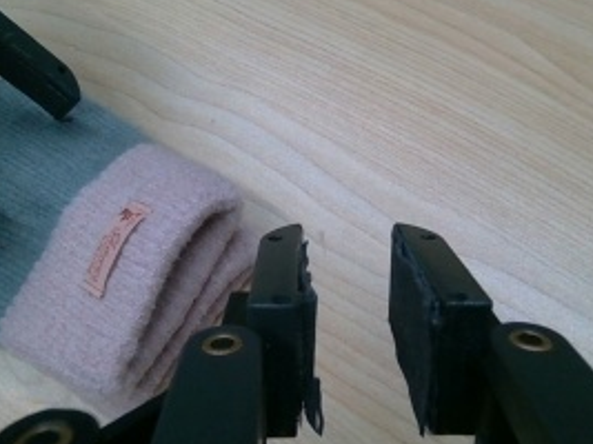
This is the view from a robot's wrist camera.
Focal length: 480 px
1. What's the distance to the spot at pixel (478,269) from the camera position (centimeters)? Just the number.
17.6
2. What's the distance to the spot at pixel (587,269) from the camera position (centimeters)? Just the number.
17.2
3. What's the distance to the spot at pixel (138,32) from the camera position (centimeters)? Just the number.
24.9
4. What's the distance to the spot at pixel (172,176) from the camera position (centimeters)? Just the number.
16.5
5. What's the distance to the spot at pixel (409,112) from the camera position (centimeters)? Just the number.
21.0
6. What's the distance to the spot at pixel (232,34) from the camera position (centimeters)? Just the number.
24.2
